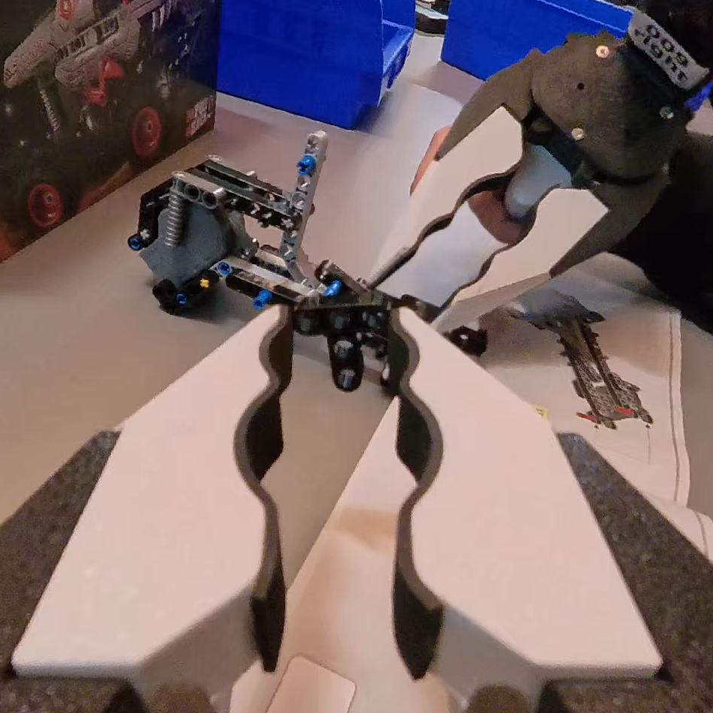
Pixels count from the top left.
How far from the camera would you say the spot at (376, 503) is? 0.223 metres.
What's the range from the camera to the chassis at (230, 227)? 0.261 metres.
Tell me if the spot at (365, 42) is nearer to the camera than 0.33 metres. Yes or no? No.
From the camera, how far is the spot at (511, 265)? 0.274 metres.
So is the spot at (515, 657) further from the camera than 0.1 metres, would you say? Yes or no? No.
The spot at (543, 455) and the spot at (118, 593): which of them is farther from the lens? The spot at (543, 455).
